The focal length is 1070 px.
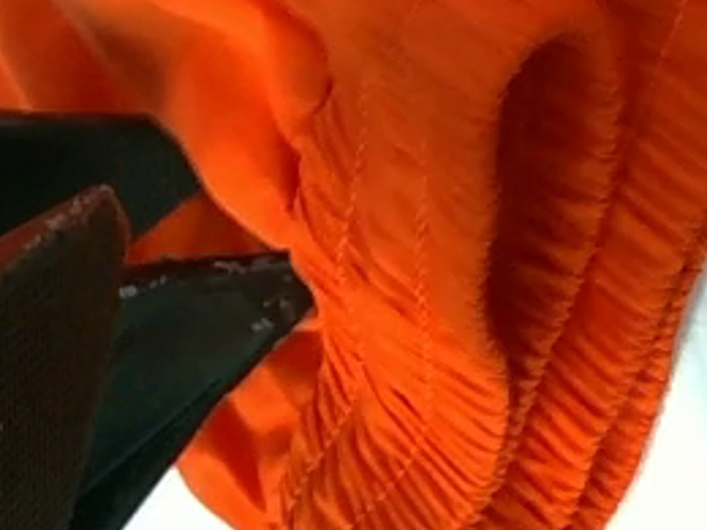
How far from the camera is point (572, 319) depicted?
167 mm

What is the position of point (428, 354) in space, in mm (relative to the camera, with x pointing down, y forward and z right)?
(13, 169, 11)

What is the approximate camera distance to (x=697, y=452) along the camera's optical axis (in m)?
0.181

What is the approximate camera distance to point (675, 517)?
0.192m

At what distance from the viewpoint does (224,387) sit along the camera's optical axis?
19.8 cm

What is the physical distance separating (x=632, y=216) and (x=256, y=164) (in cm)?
7.5

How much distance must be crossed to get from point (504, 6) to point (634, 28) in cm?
2.1

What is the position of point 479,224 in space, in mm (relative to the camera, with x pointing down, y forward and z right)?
(-6, 147, 17)

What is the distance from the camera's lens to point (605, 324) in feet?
0.541

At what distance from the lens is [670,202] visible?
149 mm

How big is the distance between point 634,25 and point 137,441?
0.373ft

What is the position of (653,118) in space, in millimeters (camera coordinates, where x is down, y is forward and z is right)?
(-21, 143, 41)

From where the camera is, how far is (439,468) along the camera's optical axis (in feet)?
0.590

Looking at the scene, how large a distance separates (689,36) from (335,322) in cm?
8.3

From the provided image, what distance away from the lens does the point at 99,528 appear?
0.629 ft

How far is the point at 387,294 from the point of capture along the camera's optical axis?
168mm

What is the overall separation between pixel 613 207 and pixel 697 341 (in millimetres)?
32
